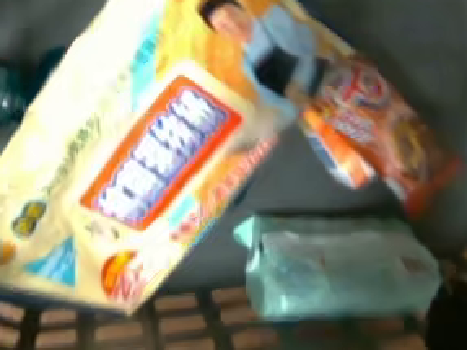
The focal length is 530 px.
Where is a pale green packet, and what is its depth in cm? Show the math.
Location: (334, 267)
Endpoints: (246, 267), (438, 267)
Span in pixels = 438 - 246 = 192 px
True span ≈ 11.2 cm
Distance = focal length × true span / span in pixels = 530 × 11.2 / 192 = 30.9 cm
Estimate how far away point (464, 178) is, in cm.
36.3
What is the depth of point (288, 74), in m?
0.25
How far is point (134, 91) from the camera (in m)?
0.24
